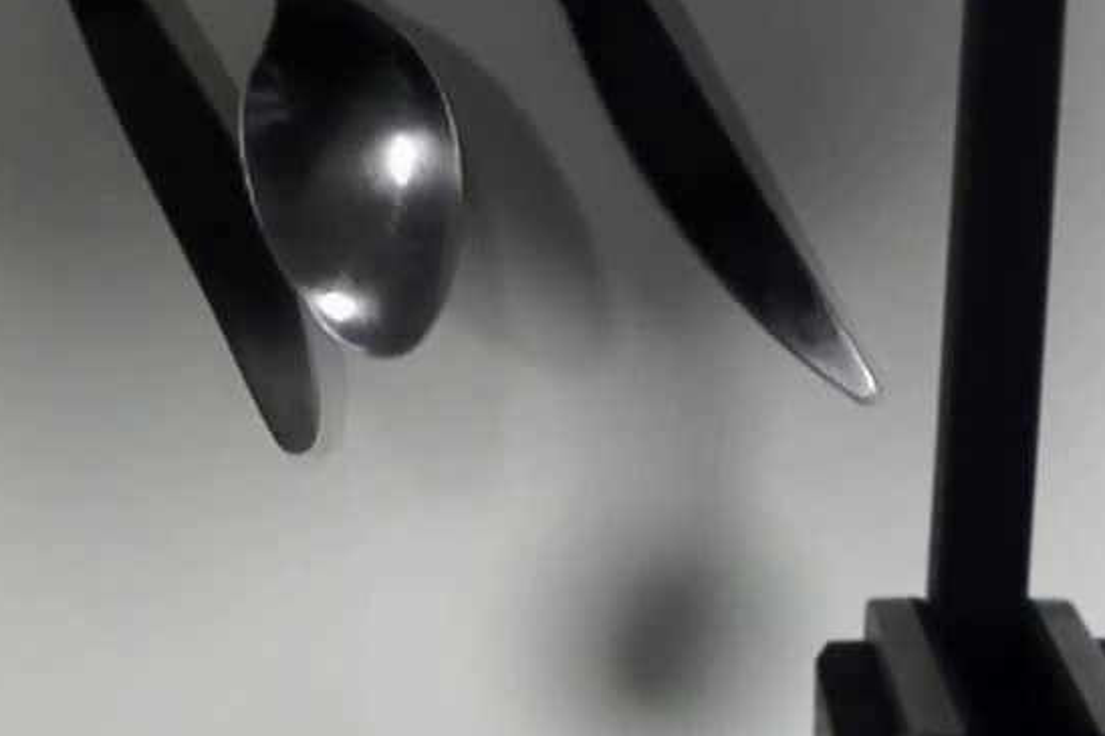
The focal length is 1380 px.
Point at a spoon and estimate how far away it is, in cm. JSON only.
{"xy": [355, 156], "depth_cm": 23.9}
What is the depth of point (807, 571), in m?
0.28
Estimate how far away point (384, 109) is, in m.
0.24
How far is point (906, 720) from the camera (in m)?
0.13
